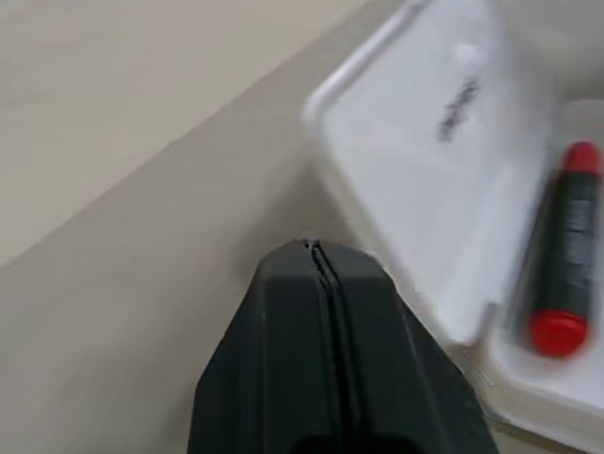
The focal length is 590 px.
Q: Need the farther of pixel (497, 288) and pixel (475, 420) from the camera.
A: Pixel (497, 288).
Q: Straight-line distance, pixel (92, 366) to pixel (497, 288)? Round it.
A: 0.13 m.
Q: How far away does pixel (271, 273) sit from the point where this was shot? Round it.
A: 0.08 m.
